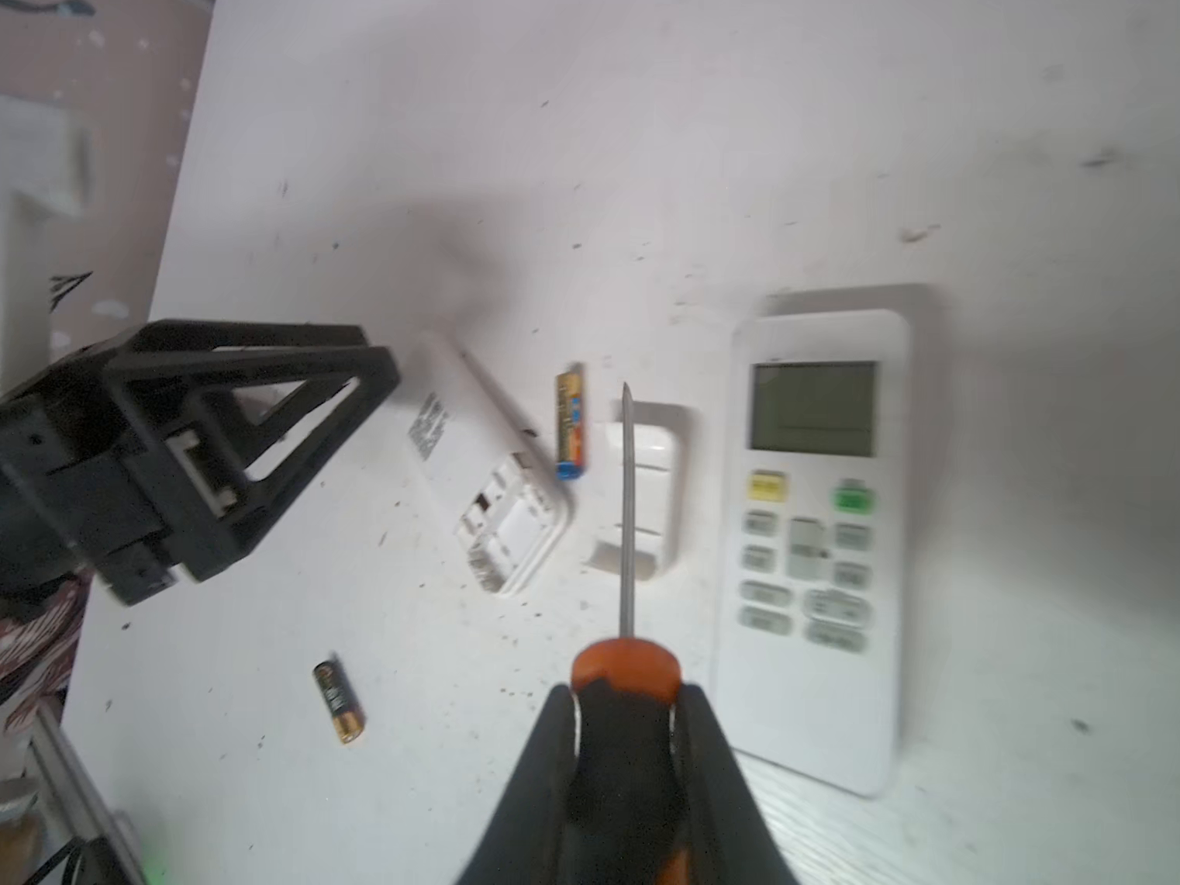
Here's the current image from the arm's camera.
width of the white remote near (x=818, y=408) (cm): 5
